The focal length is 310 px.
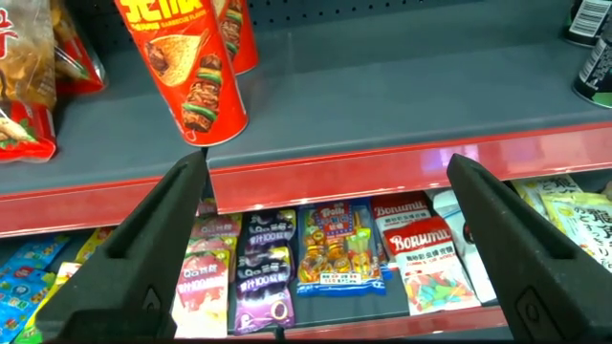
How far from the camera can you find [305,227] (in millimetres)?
644

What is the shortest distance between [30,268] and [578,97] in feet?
3.13

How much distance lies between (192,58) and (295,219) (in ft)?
1.61

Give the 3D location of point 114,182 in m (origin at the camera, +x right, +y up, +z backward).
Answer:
(-0.160, -0.005, -0.256)

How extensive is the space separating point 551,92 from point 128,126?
1.333 ft

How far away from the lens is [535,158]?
0.25 metres

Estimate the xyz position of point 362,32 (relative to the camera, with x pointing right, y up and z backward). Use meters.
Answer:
(0.076, 0.194, -0.417)

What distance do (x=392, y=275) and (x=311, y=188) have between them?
39.5 centimetres

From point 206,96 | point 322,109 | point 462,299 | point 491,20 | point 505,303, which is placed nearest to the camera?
point 505,303

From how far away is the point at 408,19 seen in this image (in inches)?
17.12

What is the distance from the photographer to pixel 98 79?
37.5 cm

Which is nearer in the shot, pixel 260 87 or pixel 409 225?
pixel 260 87

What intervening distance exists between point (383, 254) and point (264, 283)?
23.3 cm

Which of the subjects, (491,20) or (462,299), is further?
(462,299)

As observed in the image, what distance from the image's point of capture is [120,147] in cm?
28.4

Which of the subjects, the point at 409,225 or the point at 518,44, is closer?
the point at 518,44

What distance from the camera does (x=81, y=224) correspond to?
10.40 inches

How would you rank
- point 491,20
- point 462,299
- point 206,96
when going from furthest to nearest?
point 462,299 → point 491,20 → point 206,96

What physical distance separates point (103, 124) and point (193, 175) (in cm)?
27.1

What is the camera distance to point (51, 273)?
650 mm

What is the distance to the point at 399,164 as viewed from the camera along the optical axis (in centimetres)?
25.1

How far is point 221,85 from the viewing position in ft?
0.81

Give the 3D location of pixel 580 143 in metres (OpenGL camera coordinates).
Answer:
(0.221, 0.027, -0.248)
